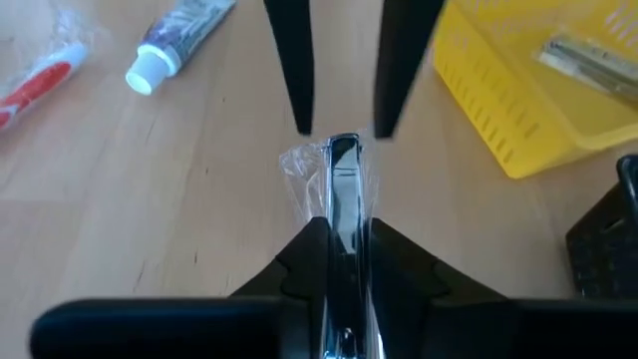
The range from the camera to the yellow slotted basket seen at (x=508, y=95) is 14.8 centimeters.
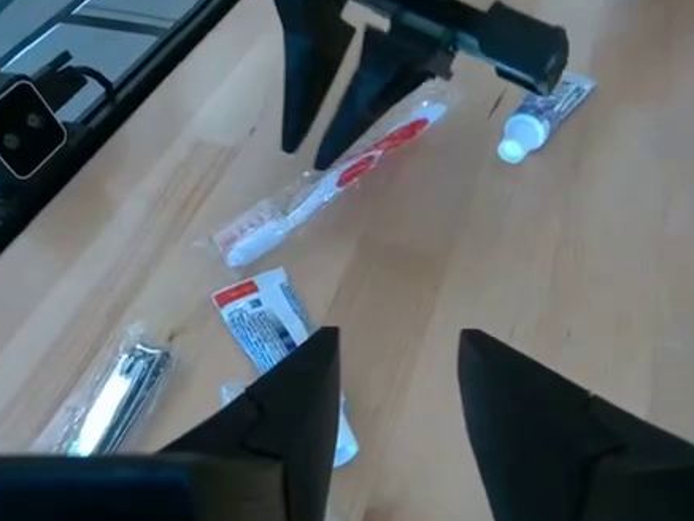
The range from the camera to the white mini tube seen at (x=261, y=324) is 22.9 centimeters.
